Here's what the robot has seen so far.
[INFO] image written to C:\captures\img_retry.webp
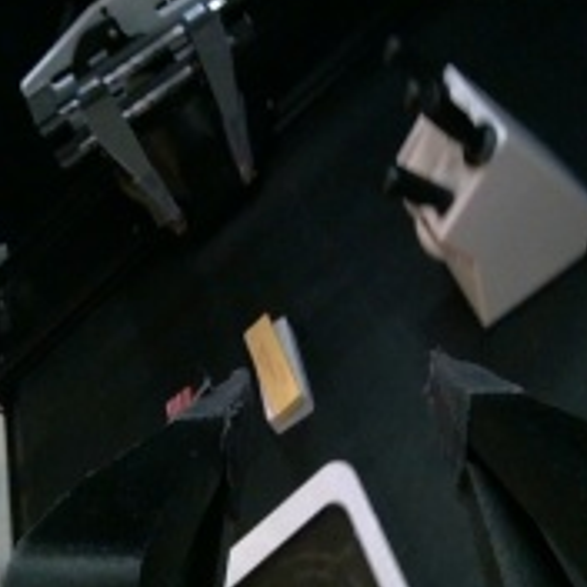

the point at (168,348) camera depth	577 millimeters
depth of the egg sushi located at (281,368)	448 millimeters
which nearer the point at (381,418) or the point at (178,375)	the point at (381,418)
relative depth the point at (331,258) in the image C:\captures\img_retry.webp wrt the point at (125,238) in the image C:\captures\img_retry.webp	-207 millimeters
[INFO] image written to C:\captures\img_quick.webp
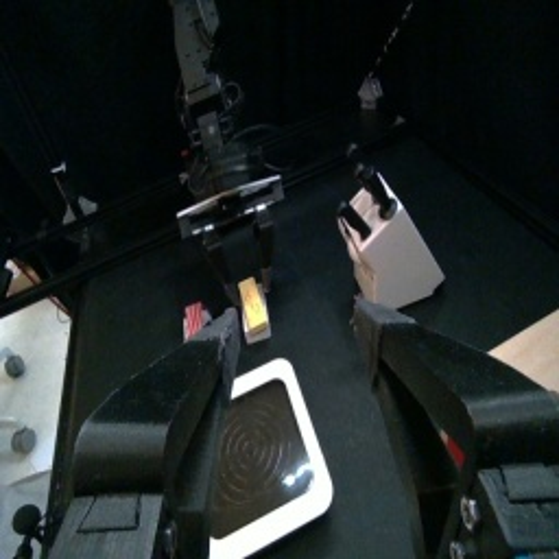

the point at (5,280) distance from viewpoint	747 millimeters
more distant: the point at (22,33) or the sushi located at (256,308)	the point at (22,33)
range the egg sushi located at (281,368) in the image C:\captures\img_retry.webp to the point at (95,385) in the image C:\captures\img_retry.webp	268 millimeters
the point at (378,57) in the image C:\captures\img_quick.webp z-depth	873 millimeters
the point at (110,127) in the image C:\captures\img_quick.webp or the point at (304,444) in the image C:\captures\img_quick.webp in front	the point at (304,444) in the image C:\captures\img_quick.webp
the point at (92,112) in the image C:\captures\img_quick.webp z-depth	814 millimeters
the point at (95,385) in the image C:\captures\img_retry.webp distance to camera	604 millimeters
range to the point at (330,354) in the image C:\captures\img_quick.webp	477 millimeters
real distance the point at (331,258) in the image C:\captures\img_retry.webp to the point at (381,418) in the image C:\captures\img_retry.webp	153 millimeters
